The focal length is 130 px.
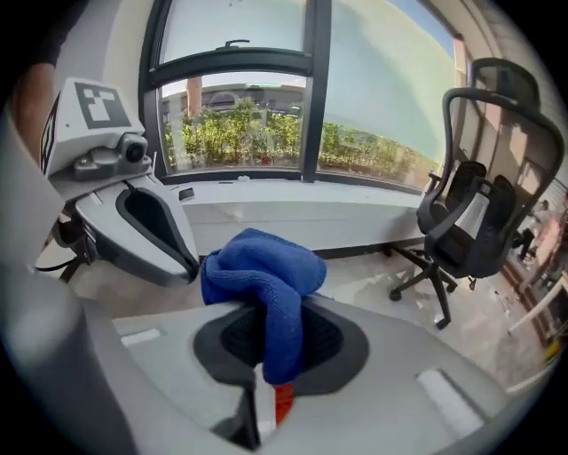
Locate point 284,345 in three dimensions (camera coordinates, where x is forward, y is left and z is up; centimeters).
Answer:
(7.5, 0.1, -8.0)

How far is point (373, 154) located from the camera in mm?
807

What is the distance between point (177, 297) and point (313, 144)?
3.464ft

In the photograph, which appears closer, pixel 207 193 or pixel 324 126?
pixel 207 193

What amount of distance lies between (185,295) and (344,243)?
0.918 meters

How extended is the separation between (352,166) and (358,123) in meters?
0.300

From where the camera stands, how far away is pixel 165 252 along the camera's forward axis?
0.083 m

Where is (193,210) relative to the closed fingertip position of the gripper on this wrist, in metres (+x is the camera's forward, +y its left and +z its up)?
(0.386, 0.374, 0.129)

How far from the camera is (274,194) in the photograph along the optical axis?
0.590 meters

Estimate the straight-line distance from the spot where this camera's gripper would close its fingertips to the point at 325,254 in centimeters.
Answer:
72.4

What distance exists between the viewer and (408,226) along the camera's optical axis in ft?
2.556

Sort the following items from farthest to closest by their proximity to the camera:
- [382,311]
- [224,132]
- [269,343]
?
[224,132]
[382,311]
[269,343]

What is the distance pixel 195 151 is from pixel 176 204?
81.3 centimetres

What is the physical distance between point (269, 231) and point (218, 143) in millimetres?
602

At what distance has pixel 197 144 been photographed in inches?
25.00

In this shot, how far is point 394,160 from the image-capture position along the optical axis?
33.47 inches

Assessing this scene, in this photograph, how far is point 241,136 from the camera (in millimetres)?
661

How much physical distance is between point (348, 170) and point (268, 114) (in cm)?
64.0

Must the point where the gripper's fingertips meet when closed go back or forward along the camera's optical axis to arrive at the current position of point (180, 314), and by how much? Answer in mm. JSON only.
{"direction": "back", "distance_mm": 51}

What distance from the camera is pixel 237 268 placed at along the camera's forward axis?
0.097m

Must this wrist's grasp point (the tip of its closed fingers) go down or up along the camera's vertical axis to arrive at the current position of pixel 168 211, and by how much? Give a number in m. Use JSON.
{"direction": "up", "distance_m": 0.070}

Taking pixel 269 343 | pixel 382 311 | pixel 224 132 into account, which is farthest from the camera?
pixel 224 132

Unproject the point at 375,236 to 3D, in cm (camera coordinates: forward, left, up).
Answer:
(77.3, -58.6, -5.5)

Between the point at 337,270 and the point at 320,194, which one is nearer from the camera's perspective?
the point at 320,194

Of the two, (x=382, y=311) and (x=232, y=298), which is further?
(x=382, y=311)

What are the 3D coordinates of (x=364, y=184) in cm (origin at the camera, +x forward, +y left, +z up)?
(86.2, -56.9, 31.8)

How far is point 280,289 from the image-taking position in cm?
8.2
